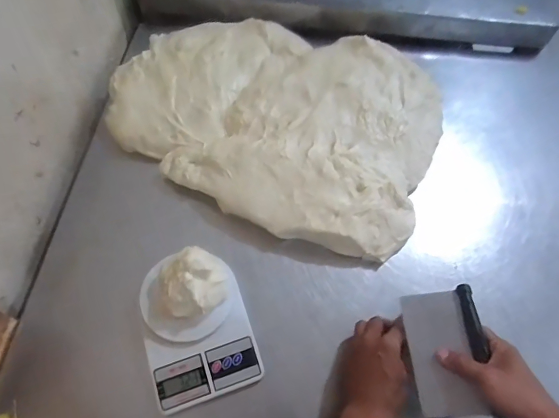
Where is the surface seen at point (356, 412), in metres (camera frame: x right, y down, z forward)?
(0.090, 0.239, 0.466)

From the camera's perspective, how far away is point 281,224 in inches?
25.42

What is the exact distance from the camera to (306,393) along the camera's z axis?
0.554 metres

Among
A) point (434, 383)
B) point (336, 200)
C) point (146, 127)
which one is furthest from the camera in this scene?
point (146, 127)

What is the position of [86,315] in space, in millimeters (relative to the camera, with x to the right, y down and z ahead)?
(-303, 167, 625)

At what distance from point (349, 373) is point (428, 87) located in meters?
0.574

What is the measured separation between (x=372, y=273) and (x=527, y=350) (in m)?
0.260

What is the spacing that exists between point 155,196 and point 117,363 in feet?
0.916

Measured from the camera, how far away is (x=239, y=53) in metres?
0.792

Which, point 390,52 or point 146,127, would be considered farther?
point 390,52

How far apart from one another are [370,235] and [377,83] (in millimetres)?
299

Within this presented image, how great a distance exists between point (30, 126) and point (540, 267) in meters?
0.866

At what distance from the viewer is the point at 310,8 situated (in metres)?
0.915

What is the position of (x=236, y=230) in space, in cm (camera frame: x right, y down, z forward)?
(-7.4, 3.7, 68.2)

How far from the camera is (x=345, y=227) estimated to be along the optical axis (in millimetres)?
628

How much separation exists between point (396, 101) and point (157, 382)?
24.27 inches

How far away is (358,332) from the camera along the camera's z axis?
0.559m

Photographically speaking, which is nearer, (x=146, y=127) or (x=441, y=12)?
(x=146, y=127)

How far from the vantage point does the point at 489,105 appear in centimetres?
92.3

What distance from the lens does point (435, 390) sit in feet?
1.608

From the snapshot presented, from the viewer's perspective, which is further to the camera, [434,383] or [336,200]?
[336,200]

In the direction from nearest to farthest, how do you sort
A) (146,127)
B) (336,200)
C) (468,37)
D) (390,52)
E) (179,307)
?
(179,307)
(336,200)
(146,127)
(390,52)
(468,37)

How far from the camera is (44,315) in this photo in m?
0.623
